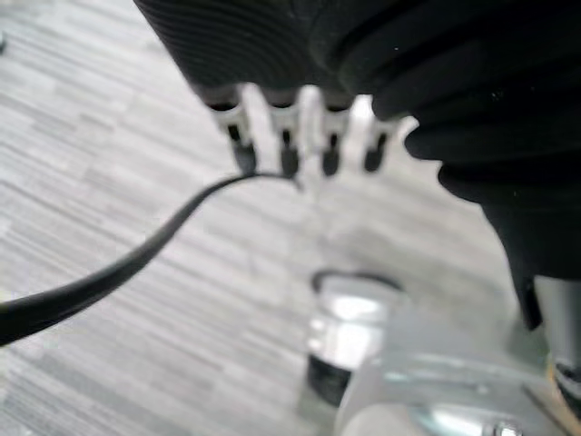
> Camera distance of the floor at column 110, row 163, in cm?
roughly 59.4 centimetres
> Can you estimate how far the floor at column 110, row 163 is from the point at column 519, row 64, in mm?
roughly 713 millimetres
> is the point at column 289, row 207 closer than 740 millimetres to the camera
yes
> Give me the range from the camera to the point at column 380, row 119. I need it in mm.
roughly 71 millimetres
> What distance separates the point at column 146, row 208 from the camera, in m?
roughly 0.576 metres
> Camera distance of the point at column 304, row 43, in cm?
roughly 6.8 centimetres
